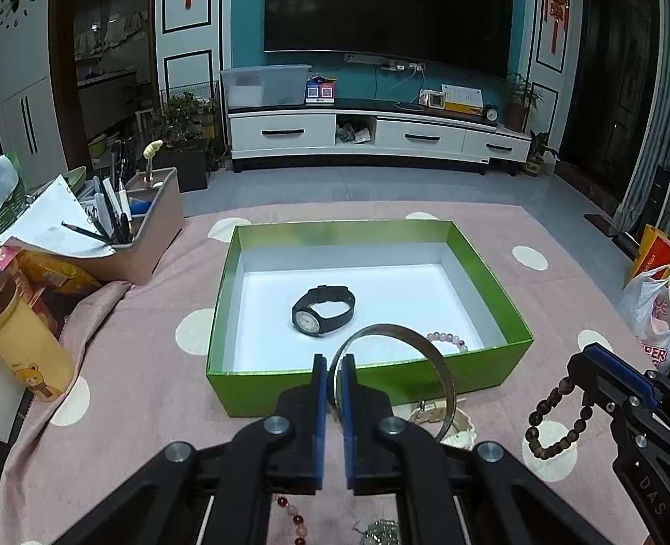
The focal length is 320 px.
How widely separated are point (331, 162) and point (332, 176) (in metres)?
0.17

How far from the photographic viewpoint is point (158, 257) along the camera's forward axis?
0.42 meters

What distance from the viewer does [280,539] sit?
0.17 metres

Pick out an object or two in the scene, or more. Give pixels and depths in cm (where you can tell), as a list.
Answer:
- thin silver bangle [384, 326]
- pen caddy [145, 243]: 37.2 cm
- pink bead bracelet [445, 339]
- black watch [323, 310]
- yellow bottle [21, 336]
- small greenish chain [381, 536]

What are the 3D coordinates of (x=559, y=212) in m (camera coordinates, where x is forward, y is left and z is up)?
(1.707, -1.494, 0.412)

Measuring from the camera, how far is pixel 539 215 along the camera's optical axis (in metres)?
1.62

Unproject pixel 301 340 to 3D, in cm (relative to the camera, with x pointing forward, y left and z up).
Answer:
(32.5, 3.4, -7.1)

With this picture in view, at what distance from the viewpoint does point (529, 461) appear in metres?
0.21

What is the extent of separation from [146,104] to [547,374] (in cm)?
408.4

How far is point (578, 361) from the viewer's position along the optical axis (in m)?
0.13

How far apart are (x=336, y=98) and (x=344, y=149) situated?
1.350 feet

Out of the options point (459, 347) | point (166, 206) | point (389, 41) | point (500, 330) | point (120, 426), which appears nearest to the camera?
point (120, 426)

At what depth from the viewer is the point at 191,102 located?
1.54 metres

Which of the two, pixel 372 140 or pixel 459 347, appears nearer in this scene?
pixel 459 347

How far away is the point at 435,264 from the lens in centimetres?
43.3

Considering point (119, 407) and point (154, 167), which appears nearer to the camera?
point (119, 407)

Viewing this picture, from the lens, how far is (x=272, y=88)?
59.75 inches

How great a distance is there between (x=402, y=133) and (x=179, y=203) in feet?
5.28
